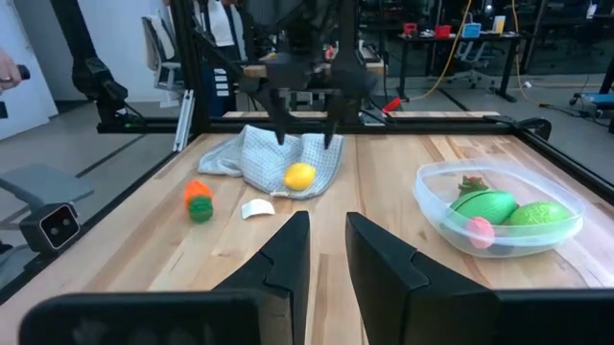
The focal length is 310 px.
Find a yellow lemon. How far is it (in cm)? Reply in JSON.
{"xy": [299, 177], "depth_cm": 48.4}
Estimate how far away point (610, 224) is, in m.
0.400
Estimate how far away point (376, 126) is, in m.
0.717
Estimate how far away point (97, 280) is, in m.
0.346
